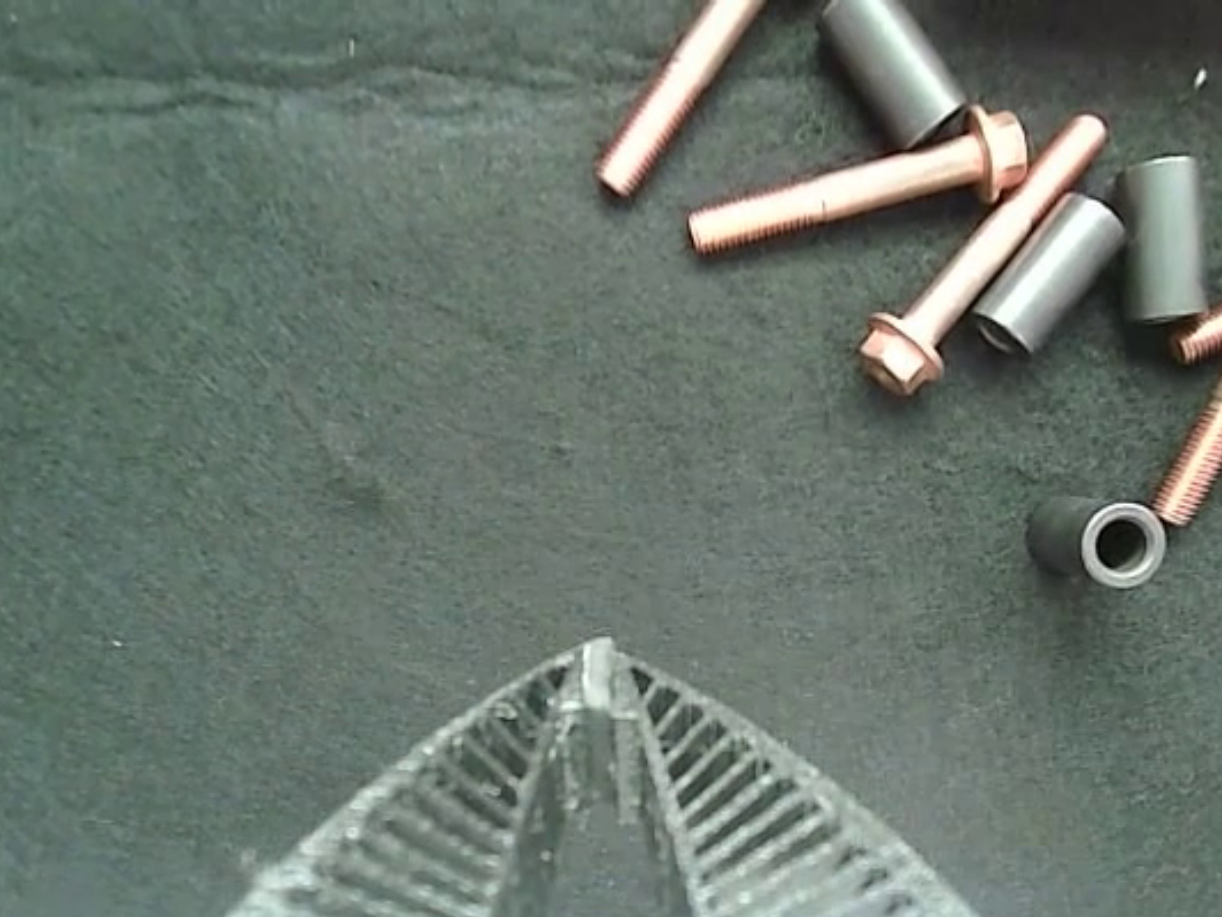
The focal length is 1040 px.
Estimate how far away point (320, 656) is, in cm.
24.2
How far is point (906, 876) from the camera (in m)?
0.092
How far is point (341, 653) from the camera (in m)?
0.242
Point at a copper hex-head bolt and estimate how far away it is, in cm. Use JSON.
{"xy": [901, 361], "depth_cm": 22.7}
